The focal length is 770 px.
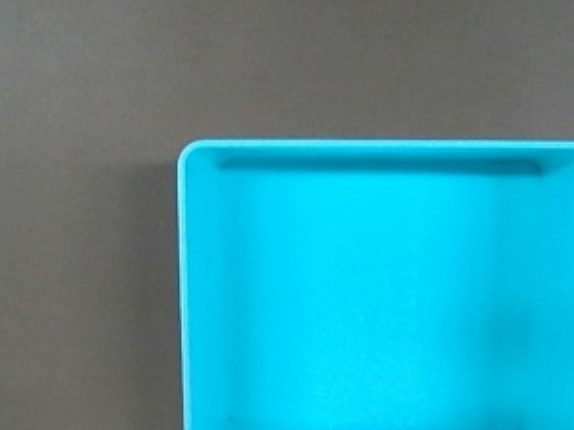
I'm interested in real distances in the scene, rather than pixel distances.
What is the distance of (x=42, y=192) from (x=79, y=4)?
128 millimetres

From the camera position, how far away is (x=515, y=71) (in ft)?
1.693

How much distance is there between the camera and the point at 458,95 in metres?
0.519

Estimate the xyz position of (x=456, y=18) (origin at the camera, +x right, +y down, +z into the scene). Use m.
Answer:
(0.111, -0.127, 0.515)

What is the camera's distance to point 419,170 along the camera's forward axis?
52.0 centimetres

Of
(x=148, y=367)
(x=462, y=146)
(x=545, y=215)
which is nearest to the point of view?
(x=462, y=146)

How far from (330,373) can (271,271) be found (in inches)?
3.31

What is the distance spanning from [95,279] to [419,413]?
0.248 m

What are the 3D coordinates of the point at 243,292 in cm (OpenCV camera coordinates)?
(-3.0, 5.5, 53.0)

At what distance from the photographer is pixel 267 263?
529 mm

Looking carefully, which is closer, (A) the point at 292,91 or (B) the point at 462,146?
(B) the point at 462,146

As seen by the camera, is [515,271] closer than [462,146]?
No

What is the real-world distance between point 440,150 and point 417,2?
0.342 ft

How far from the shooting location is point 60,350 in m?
0.544

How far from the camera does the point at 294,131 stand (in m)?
0.525

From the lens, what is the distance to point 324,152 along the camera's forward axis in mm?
499

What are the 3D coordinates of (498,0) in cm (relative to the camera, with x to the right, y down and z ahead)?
(13.7, -13.8, 51.3)

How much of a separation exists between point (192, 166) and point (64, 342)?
19.4cm

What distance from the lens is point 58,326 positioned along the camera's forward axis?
0.542 m

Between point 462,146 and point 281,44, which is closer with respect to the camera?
point 462,146

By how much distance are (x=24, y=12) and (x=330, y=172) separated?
231 millimetres

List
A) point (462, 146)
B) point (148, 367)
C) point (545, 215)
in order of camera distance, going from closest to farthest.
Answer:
point (462, 146), point (545, 215), point (148, 367)

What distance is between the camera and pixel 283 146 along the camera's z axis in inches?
17.93
